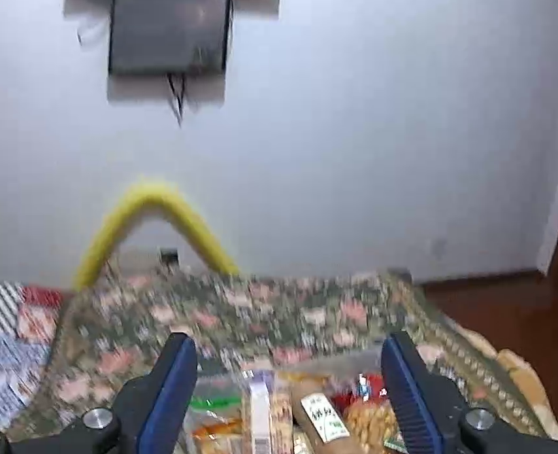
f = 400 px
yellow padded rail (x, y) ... 151,194
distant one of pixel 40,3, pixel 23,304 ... Pixel 40,3.
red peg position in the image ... Red peg not found.
